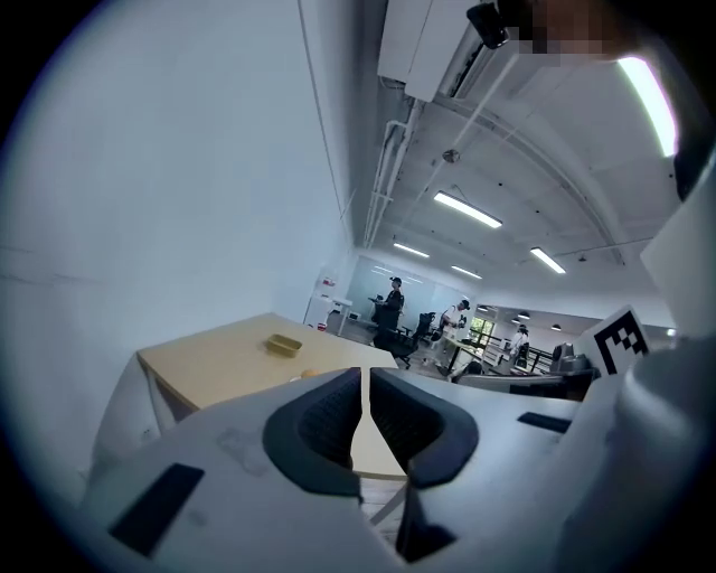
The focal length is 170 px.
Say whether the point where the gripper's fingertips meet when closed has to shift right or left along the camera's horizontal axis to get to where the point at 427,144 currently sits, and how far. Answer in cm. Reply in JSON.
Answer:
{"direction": "right", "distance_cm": 101.6}

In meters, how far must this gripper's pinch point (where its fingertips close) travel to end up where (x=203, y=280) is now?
0.740

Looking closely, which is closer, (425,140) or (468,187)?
(425,140)

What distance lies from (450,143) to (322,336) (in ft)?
9.630

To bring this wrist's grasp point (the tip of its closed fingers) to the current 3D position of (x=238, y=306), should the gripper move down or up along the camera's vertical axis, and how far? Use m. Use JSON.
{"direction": "down", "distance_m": 0.057}

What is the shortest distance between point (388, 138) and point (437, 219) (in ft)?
10.654

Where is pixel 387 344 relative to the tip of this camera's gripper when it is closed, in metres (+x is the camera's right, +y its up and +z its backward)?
(0.401, -0.839, -2.370)

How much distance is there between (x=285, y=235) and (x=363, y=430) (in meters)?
1.140

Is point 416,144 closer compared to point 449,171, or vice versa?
point 416,144

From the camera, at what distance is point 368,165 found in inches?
102.07

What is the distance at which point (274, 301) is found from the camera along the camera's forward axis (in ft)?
4.054

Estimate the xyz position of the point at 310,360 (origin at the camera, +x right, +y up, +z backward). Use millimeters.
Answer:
(-235, -352, -734)

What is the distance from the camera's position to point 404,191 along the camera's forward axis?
3.554 m

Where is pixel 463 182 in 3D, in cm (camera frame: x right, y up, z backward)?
(187.1, 187.2, -252.3)

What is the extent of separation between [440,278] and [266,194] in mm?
4979

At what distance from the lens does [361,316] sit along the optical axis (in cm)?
484.2

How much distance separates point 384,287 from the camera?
4.817m

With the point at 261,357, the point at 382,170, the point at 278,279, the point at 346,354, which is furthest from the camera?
the point at 382,170

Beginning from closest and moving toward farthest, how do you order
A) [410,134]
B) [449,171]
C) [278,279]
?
[278,279] → [410,134] → [449,171]

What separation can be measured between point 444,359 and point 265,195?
4.151 m

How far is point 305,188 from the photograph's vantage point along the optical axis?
1072 millimetres

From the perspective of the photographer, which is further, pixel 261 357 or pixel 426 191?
pixel 426 191

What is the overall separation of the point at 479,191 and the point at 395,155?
2.016m

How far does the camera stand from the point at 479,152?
177.1 cm

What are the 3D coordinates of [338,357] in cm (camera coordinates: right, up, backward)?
(-12.1, -39.2, -87.4)

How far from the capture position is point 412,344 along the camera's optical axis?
9.002ft

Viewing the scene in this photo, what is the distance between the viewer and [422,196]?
3440mm
